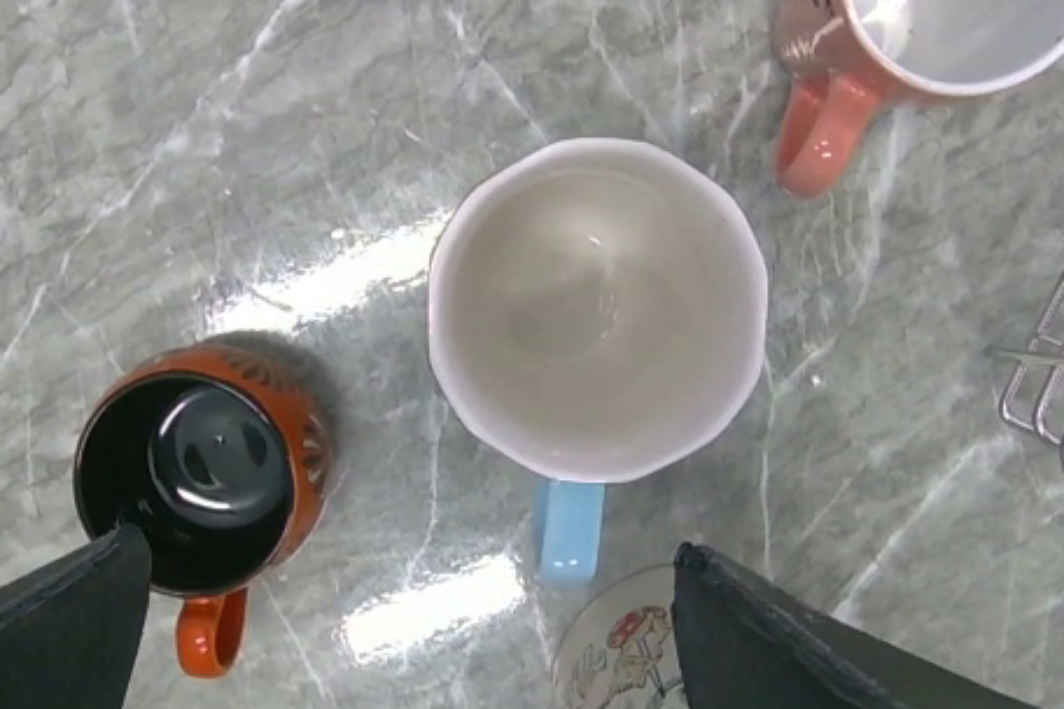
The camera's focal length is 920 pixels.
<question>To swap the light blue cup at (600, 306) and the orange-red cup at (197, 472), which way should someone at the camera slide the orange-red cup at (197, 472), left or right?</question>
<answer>Right</answer>
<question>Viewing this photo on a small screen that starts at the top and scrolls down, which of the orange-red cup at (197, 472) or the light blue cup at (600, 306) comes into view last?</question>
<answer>The orange-red cup</answer>
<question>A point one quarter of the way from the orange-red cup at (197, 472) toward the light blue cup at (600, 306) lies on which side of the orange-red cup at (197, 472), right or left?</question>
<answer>Right</answer>
